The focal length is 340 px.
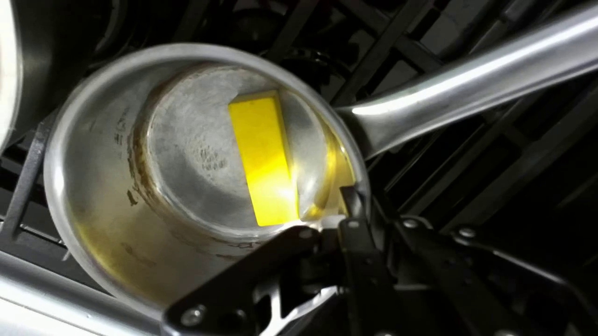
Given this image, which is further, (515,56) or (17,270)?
(17,270)

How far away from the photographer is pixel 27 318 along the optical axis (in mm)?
325

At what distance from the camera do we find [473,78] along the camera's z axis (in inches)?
5.82

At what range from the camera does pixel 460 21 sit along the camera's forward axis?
8.19 inches

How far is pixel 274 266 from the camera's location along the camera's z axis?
0.336 feet

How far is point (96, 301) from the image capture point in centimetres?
36.4

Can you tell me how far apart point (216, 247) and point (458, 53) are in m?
0.203

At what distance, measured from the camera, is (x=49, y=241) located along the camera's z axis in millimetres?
277

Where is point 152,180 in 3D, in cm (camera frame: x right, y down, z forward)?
(-9.7, 0.7, 22.4)

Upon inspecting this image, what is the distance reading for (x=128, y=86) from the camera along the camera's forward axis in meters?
0.167

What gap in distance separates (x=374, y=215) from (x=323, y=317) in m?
0.076

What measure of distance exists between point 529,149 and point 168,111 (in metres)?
0.249

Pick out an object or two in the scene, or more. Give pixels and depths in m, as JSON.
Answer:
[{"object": "handle", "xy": [467, 88], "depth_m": 0.150}, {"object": "yellow block", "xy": [264, 158], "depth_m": 0.207}, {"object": "pot", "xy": [201, 145], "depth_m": 0.225}]

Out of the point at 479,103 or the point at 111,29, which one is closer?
the point at 479,103

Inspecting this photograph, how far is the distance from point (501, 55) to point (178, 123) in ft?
0.583

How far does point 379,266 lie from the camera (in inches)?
3.76

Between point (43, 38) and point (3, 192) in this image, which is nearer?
point (43, 38)

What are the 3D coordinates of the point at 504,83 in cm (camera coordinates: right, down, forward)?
(8.6, -3.7, 14.5)
